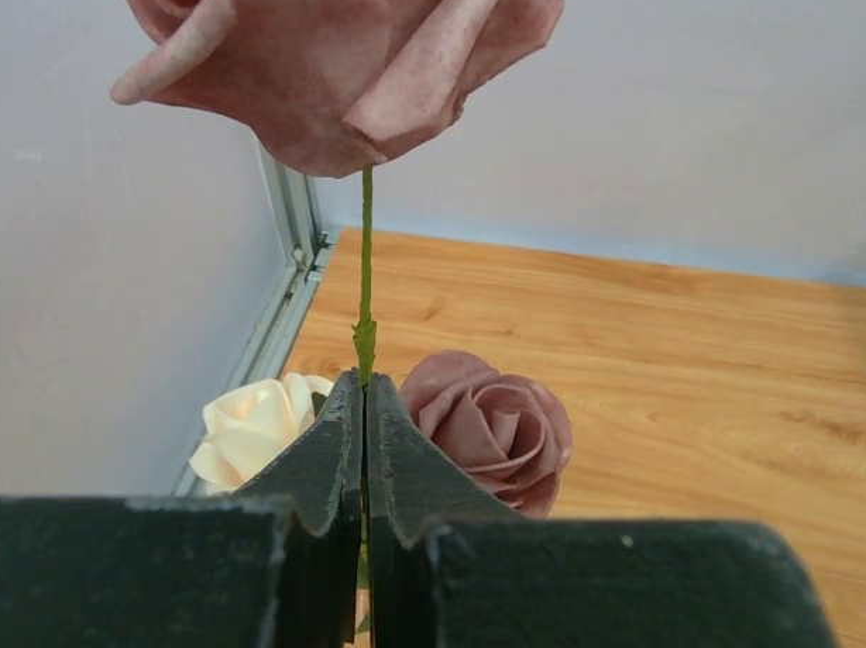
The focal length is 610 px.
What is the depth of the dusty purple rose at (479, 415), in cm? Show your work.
Physical size ≈ 4.8 cm
Edges: (412, 370), (562, 470)
Size in pixels = √((562 - 412)² + (470 - 370)²) = 180 px
Depth = focal length × physical size / size in pixels = 610 × 4.8 / 180 = 16.3 cm
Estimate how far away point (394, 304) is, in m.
0.481
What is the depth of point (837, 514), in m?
0.346
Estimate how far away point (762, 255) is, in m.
0.469
